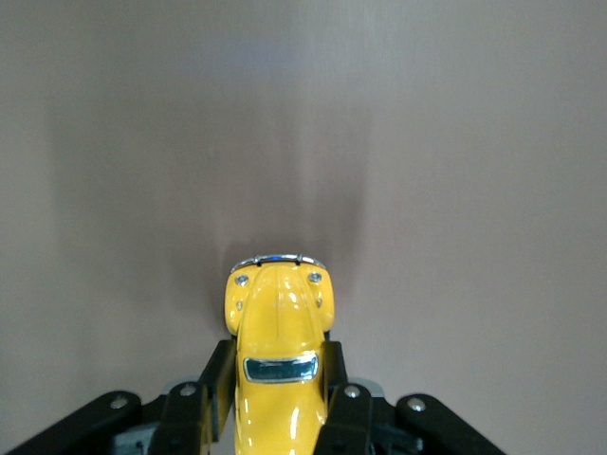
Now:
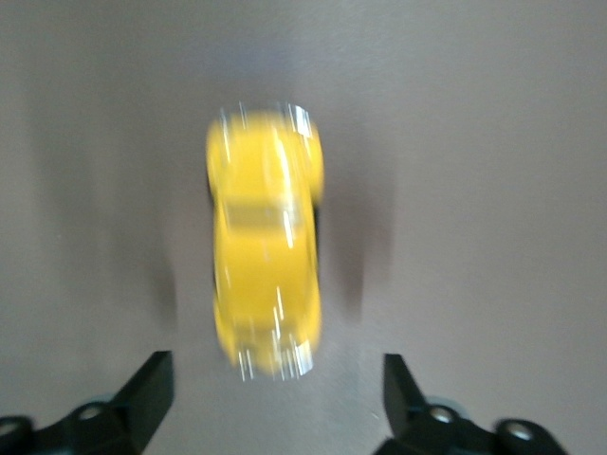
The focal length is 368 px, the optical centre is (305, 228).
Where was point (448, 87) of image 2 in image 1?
[452, 327]
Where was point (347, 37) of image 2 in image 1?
[360, 290]
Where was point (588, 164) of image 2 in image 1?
[583, 384]
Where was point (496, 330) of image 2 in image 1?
out of view
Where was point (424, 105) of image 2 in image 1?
[430, 343]
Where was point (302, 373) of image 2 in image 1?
out of view
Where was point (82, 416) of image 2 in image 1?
on the gripper
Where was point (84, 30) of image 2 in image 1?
[119, 295]
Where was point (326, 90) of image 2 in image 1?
[341, 336]
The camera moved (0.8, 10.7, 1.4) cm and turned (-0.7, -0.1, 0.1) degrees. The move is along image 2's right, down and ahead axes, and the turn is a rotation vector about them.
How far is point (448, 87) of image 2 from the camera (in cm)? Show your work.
Match in image 1: (452, 327)
Lens distortion: small
With the camera's turn undone = (452, 327) rotated by (0.7, 0.1, -0.1) degrees = (452, 322)
Parallax in y = 322 - 87 = 235 px
Pixels from centre = 322 - 228 = 94 px
Depth = (focal length * move down - pixels from centre * move ahead) / parallax = (368 * 10.7 - 94 * 1.4) / 235 = (3937.6 - 131.6) / 235 = 3806 / 235 = 16.2 cm
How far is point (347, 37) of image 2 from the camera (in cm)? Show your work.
Match in image 1: (360, 290)
Lens distortion: small
With the camera's turn undone = (360, 290) rotated by (0.7, 0.1, -0.1) degrees = (361, 285)
Parallax in y = 285 - 37 = 248 px
Pixels from centre = 285 - 228 = 57 px
Depth = (focal length * move down - pixels from centre * move ahead) / parallax = (368 * 10.7 - 57 * 1.4) / 248 = (3937.6 - 79.8) / 248 = 3857.8 / 248 = 15.6 cm
